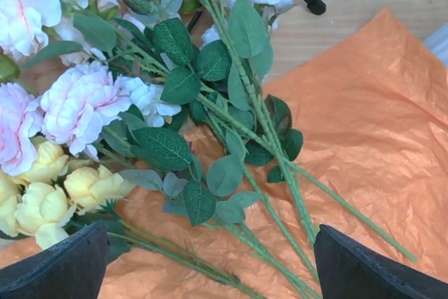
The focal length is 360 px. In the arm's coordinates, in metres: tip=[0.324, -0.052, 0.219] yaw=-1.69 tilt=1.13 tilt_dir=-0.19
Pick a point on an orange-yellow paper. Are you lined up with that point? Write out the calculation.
Orange-yellow paper: at (407, 148)
Spot straight below the gripper: (180, 256)
Error right in the picture: about 0.240 m
Error up in the picture: about 0.117 m
Picture right, in the arm's axes = (cos(yaw), sin(yaw)) = (cos(-1.69), sin(-1.69)) = (-0.119, -0.993)
Picture up, in the arm's axes = (-sin(yaw), cos(yaw)) = (0.993, -0.119)
Move = error right * picture right + error up * picture up = 0.240 * (-0.119, -0.993) + 0.117 * (0.993, -0.119) = (0.088, -0.252) m
New position = tip + move = (0.324, -0.052) + (0.088, -0.252) = (0.412, -0.304) m
Length of the move = sqrt(0.088^2 + (-0.252)^2) = 0.267 m
Lined up (within 0.02 m)? 0.267 >= 0.02, so no
